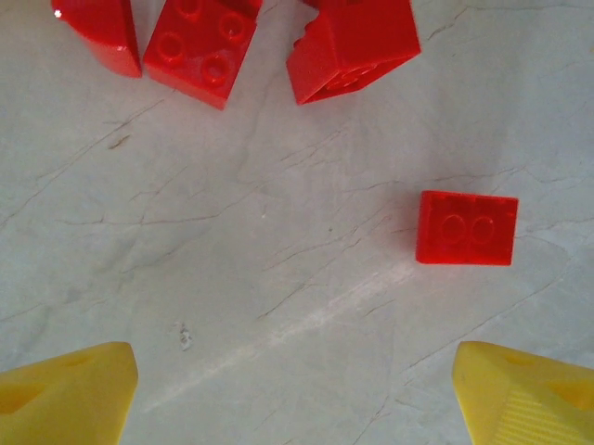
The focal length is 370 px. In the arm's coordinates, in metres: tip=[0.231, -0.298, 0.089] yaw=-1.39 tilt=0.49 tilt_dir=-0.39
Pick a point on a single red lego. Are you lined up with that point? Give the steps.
Single red lego: at (466, 228)
Where the gripper would land: (248, 296)
Offset right in the picture ≈ 0.094 m
Offset up in the picture ≈ 0.029 m
Picture right, in the arm's axes = (cos(yaw), sin(yaw)) = (cos(-1.39), sin(-1.39)) = (0.180, -0.984)
Picture up, in the arm's axes = (-sin(yaw), cos(yaw)) = (0.984, 0.180)
Move = offset right × picture right + offset up × picture up = 0.094 × (0.180, -0.984) + 0.029 × (0.984, 0.180) = (0.045, -0.087) m
Target = tip + move = (0.231, -0.298) + (0.045, -0.087) = (0.276, -0.385) m
Distance to move = √(0.045² + (-0.087)²) = 0.098 m
Lined up (within 0.02 m)? 0.098 ≥ 0.02, so no
